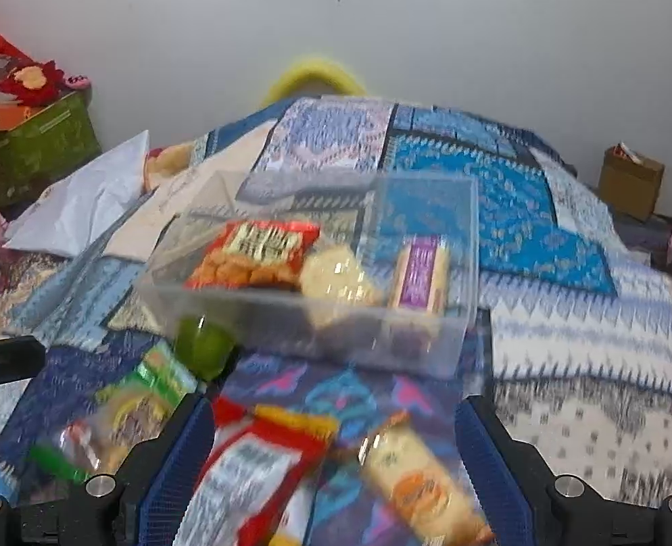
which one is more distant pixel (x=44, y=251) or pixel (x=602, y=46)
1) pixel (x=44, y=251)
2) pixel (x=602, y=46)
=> 2)
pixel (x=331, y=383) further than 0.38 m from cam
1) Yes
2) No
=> 2)
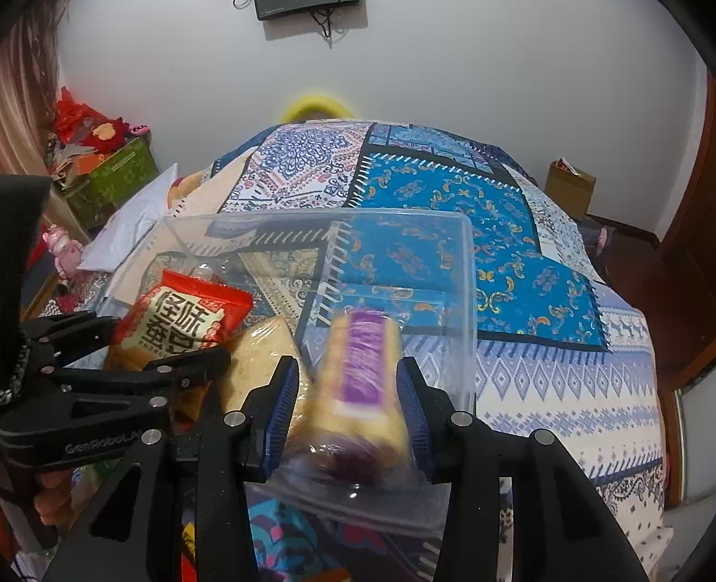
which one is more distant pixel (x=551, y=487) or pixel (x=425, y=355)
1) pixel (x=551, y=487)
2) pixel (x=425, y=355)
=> 2)
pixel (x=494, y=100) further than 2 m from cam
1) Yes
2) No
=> 2)
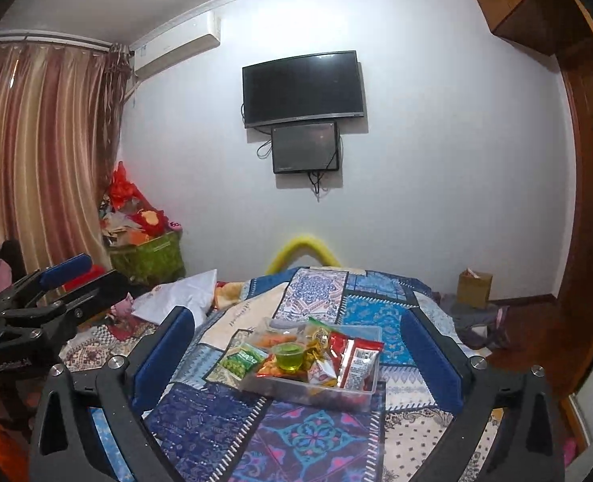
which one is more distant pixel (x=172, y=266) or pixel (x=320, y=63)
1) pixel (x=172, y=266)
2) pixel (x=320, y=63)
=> 1)
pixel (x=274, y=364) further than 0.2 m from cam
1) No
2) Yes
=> 2)
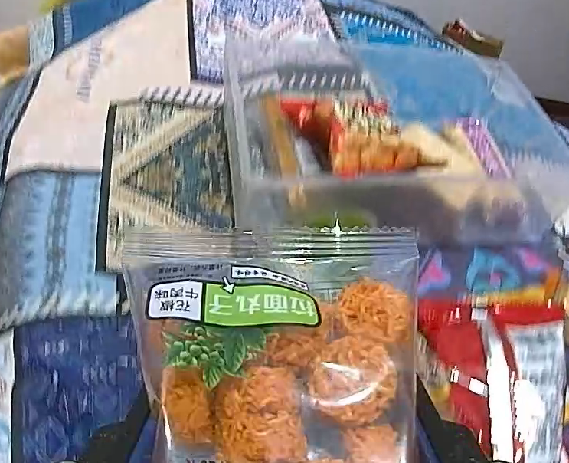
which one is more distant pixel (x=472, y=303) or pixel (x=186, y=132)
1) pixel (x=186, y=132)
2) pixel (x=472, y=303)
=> 1)
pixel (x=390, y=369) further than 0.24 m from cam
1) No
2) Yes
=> 1)
